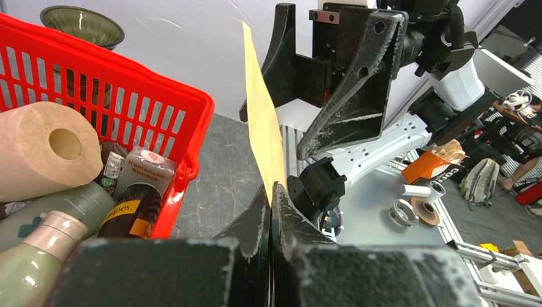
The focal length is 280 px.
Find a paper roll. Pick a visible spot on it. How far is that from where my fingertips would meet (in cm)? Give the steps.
Where the fingertips would meet: pixel (272, 188), depth ≈ 14.9 cm
Paper roll: pixel (50, 145), depth ≈ 33.5 cm
Forward = object depth - fingertip depth = 33.5 - 14.9 = 18.6 cm
Right of the fingertips ≈ -27.4 cm
Down from the fingertips ≈ -2.9 cm
Total distance = √(forward² + right² + down²) = √(18.6² + (-27.4)² + (-2.9)²) = 33.2 cm
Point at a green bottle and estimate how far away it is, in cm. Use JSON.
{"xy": [30, 267], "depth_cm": 28.0}
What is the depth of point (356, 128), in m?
0.24
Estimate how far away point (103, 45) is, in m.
0.42
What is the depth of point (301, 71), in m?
0.30
